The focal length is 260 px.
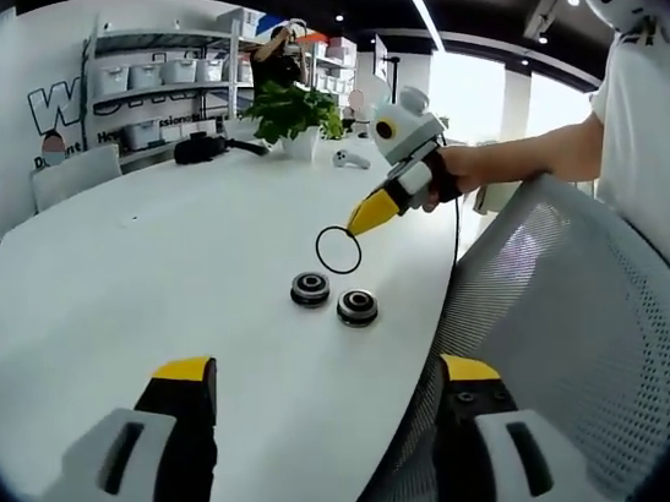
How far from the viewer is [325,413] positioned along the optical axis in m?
0.172

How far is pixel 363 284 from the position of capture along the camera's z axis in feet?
1.033

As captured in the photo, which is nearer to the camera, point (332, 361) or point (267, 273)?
point (332, 361)

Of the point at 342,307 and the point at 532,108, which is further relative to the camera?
the point at 532,108

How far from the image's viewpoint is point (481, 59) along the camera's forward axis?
367.4 cm

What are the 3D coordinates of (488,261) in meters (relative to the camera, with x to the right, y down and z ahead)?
(0.200, 0.015, 0.296)

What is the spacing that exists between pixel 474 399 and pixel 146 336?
0.284m

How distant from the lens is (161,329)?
0.219m

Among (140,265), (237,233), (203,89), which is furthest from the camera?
(203,89)

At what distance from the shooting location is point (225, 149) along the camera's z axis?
107.4 centimetres

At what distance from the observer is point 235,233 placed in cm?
40.4

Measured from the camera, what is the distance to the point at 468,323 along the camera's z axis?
0.261 metres

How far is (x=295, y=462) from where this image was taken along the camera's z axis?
0.442 ft

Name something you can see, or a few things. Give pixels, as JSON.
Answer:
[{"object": "ring", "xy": [321, 249]}]

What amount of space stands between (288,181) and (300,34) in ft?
14.477

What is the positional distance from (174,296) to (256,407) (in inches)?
6.82

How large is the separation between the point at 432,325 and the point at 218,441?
9.19 inches

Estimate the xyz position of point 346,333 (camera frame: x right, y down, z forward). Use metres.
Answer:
(0.011, 0.081, 0.246)
